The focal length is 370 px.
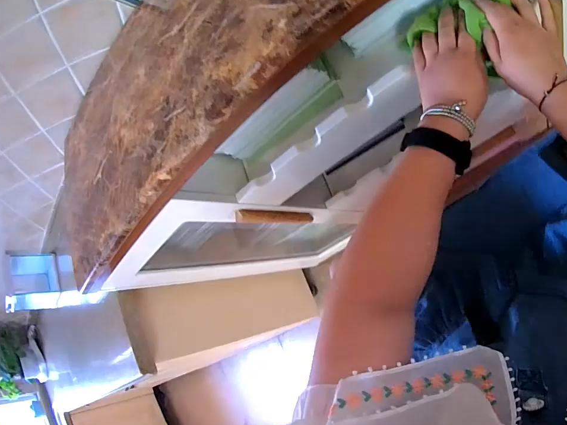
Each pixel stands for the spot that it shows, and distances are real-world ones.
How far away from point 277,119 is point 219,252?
51.2 cm

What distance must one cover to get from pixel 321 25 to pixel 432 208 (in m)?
0.194

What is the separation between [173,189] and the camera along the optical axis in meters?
0.461

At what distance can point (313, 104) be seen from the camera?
0.539 m

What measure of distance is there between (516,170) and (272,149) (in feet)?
1.545

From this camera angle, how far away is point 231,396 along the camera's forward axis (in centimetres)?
171.8

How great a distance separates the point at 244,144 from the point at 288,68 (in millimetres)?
282

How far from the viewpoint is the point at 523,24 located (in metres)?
0.277

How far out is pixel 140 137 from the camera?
0.474 meters

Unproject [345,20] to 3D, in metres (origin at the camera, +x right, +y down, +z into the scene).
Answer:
(0.046, -0.169, 0.287)

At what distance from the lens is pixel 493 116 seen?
680 mm

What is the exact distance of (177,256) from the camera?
0.852m

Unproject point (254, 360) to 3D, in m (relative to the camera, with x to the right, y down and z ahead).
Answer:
(-0.167, 0.697, 1.657)

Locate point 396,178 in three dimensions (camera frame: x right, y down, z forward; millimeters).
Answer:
(102, -31, 320)

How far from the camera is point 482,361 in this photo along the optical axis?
24.7cm

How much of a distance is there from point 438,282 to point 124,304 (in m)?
0.681

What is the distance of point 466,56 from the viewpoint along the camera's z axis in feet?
1.076
